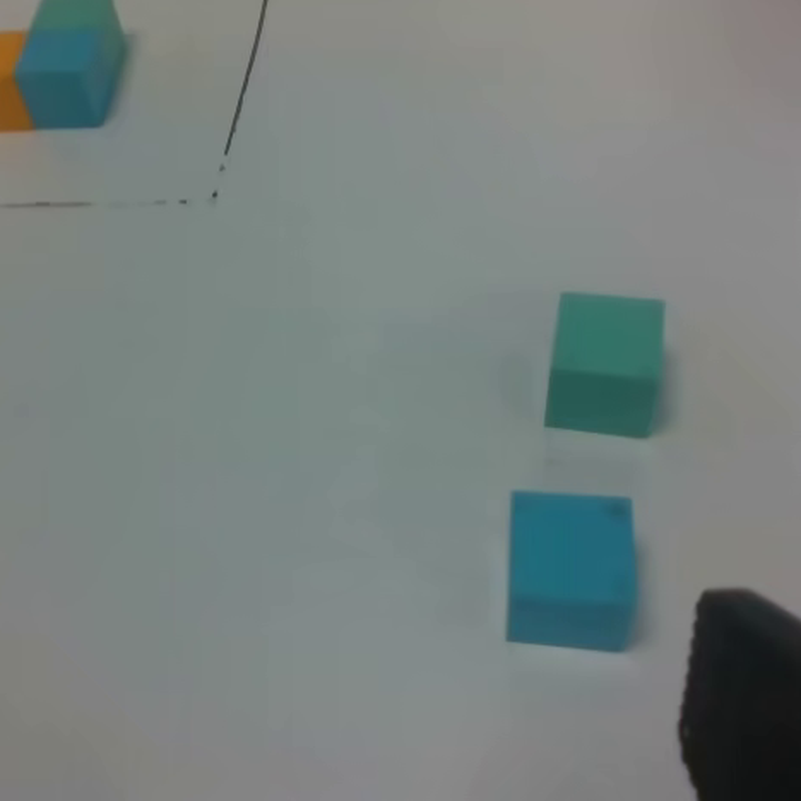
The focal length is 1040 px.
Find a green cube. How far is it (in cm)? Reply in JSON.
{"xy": [606, 365], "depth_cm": 39.3}
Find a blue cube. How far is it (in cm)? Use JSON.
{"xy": [572, 567], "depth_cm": 34.9}
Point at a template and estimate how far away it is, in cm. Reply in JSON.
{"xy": [41, 62], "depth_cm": 55.9}
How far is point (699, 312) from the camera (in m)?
0.45
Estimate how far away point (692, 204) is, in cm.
49.3
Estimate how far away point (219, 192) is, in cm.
54.2
